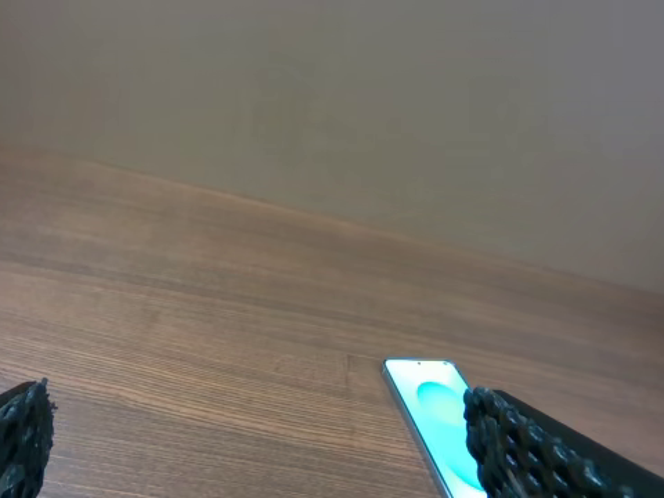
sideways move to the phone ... Right by 13.1 centimeters
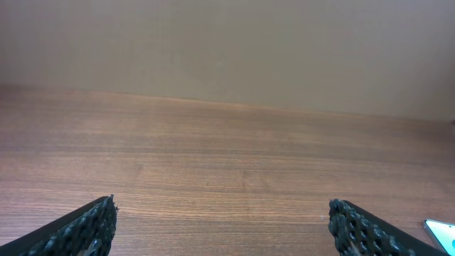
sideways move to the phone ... Right by 29.6 centimeters
